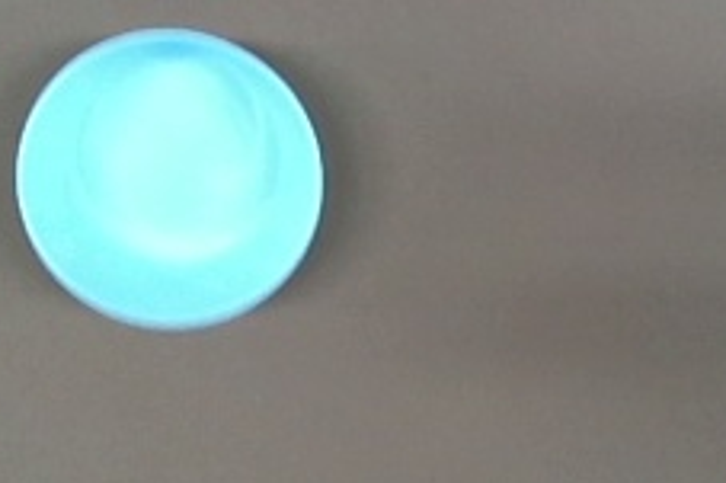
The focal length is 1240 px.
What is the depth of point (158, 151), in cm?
52.3
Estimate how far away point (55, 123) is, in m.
0.499
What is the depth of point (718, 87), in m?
0.535
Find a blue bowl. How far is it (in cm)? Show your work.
Position in the image: (171, 180)
Endpoints: (14, 179), (324, 179)
Apparent size = 324 − 14 = 310 px
Physical size ≈ 12.4 cm
Distance = focal length × physical size / apparent size = 1240 × 12.4 / 310 = 49.6 cm
